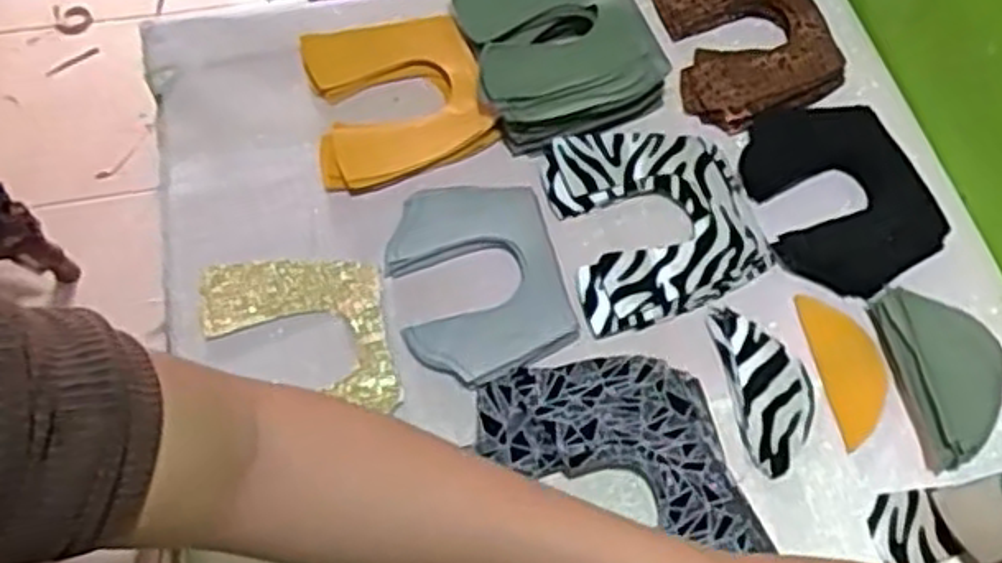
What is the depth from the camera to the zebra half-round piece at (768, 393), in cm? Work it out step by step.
Edge pixels: (728, 307), (779, 479)
Physical size parallel to the image plane ~ 12.2 cm
Size in the image = sqrt((779 - 728)**2 + (479 - 307)**2) = 179 px
Focal length ~ 960 px
Distance = focal length * physical size / size in the image = 960 * 12.2 / 179 = 65.4 cm
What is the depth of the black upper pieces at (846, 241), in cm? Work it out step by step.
Edge pixels: (767, 113), (881, 290)
Physical size parallel to the image plane ~ 16.2 cm
Size in the image = sqrt((881 - 767)**2 + (290 - 113)**2) = 211 px
Distance = focal length * physical size / size in the image = 960 * 16.2 / 211 = 73.7 cm
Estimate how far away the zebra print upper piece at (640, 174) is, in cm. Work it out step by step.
Edge pixels: (609, 129), (668, 320)
Physical size parallel to the image plane ~ 14.9 cm
Size in the image = sqrt((668 - 609)**2 + (320 - 129)**2) = 200 px
Distance = focal length * physical size / size in the image = 960 * 14.9 / 200 = 71.5 cm
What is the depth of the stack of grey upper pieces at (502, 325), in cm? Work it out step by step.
Edge pixels: (435, 188), (497, 377)
Physical size parallel to the image plane ~ 14.2 cm
Size in the image = sqrt((497 - 435)**2 + (377 - 188)**2) = 199 px
Distance = focal length * physical size / size in the image = 960 * 14.2 / 199 = 68.5 cm
